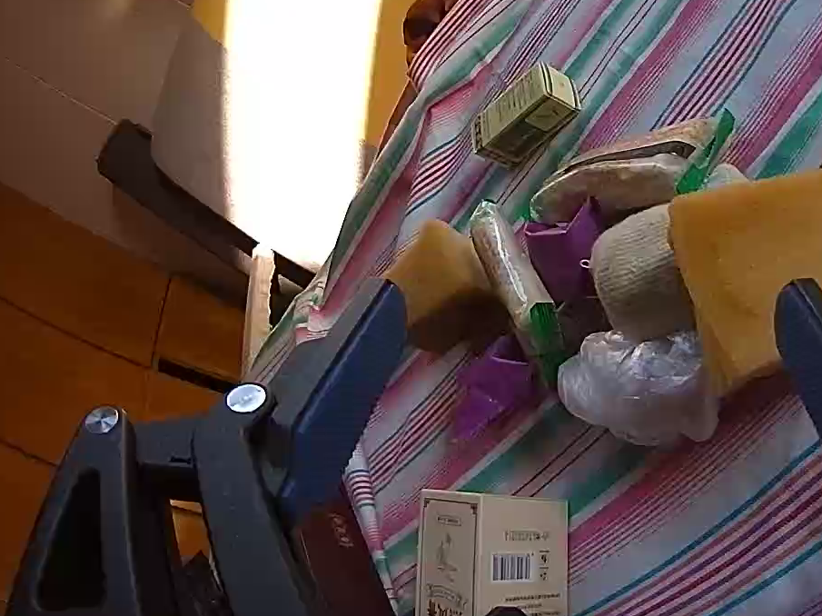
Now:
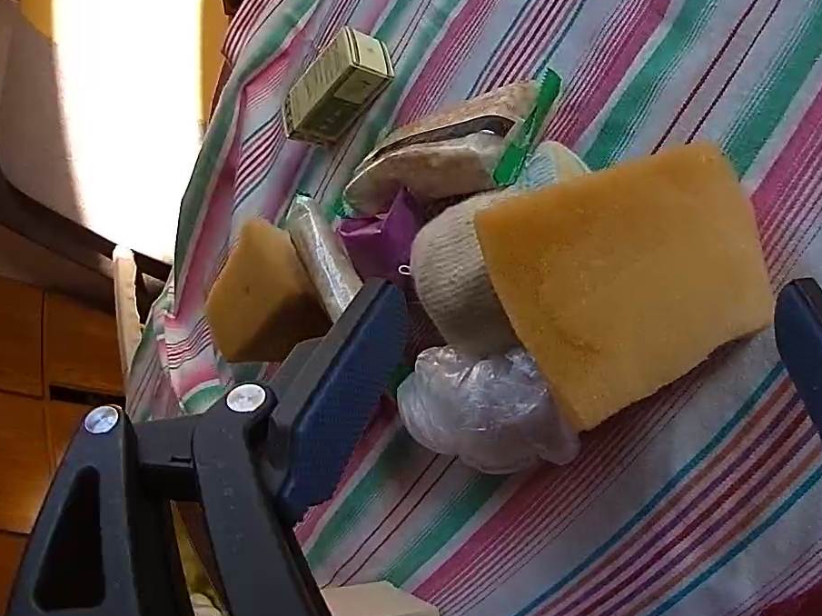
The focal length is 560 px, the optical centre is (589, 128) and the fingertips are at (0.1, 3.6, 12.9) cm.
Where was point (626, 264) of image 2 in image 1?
[787, 250]
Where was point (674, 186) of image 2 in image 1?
out of view
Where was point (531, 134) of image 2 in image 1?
[710, 159]
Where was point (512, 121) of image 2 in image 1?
[694, 147]
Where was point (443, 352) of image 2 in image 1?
[611, 334]
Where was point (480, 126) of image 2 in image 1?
[666, 149]
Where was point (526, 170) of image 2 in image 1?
[705, 184]
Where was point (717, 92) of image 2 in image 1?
out of view
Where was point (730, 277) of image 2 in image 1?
out of view
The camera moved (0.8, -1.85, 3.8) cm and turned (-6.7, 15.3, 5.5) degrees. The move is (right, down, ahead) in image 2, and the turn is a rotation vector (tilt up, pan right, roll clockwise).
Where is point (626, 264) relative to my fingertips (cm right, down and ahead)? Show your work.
Match in image 1: (787, 250)
Lens distortion: small
Without the rotation = (787, 250) rotated by (6.7, -15.3, -5.5) degrees = (635, 167)
Disparity in y = 167 − 264 = -97 px
Pixels from centre = 167 − 128 = 39 px
Depth = (focal length × move down − pixels from centre × move ahead) / disparity = (560 × (-1.85) − 39 × 3.8) / (-97) = (-1036 − 148.2) / (-97) = -1184.2 / (-97) = 12.2 cm
Right of the camera = (x − centre x) × depth / focal length = (626 − 589) × 12.2 / 560 = 0.8 cm
Down from the camera = (y − centre y) × depth / focal length = (264 − 128) × 12.2 / 560 = 3.0 cm
From the fingertips = (right, down, depth) − fingertips = (0.8, 3.0, 12.2) − (0.1, 3.6, 12.9) = (0.7, -0.6, -0.7) cm
Is that point where the fingertips would close? yes
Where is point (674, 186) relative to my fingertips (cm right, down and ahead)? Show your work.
Match in image 1: out of view, so can't triangulate
Estimated depth ≈ 14.0 cm
Right of the camera = (x − centre x) × depth / focal length = (674 − 589) × 14.0 / 560 = 2.1 cm
Down from the camera = (y − centre y) × depth / focal length = (186 − 128) × 14.0 / 560 = 1.4 cm
From the fingertips = (right, down, depth) − fingertips = (2.1, 1.4, 14.0) − (0.1, 3.6, 12.9) = (2.0, -2.2, 1.1) cm
Is that point where the fingertips would close? no
